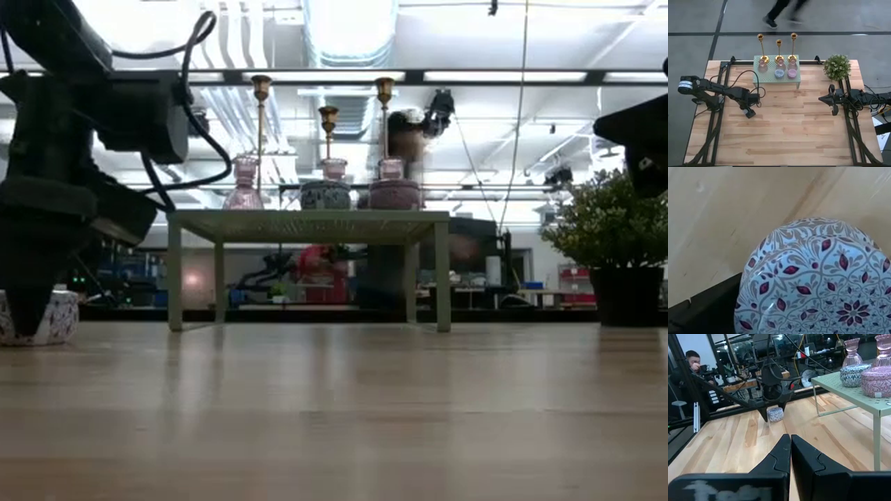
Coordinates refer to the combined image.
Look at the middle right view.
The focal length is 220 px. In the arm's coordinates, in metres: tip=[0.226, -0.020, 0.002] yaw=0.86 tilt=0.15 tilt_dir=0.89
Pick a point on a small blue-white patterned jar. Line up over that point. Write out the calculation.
Small blue-white patterned jar: at (821, 302)
Spot straight below the gripper: (827, 281)
Gap right in the image: about -0.010 m
Gap up in the image: about 0.013 m, after correcting for the viewing angle (in raw pixels, the point is below the landing spot)
Image right, in the arm's axes = (cos(yaw), sin(yaw)) = (cos(0.86), sin(0.86)) = (0.652, 0.758)
Image up, in the arm's axes = (-sin(yaw), cos(yaw)) = (-0.758, 0.652)
Move = gap right * image right + gap up * image up = -0.010 * (0.652, 0.758) + 0.013 * (-0.758, 0.652) = (-0.016, 0.001) m
New position = tip + move = (0.226, -0.020) + (-0.016, 0.001) = (0.210, -0.019) m
Distance to move = sqrt((-0.016)^2 + 0.001^2) = 0.016 m
Lined up before moving (within 0.02 m)? 0.016 < 0.02, so yes
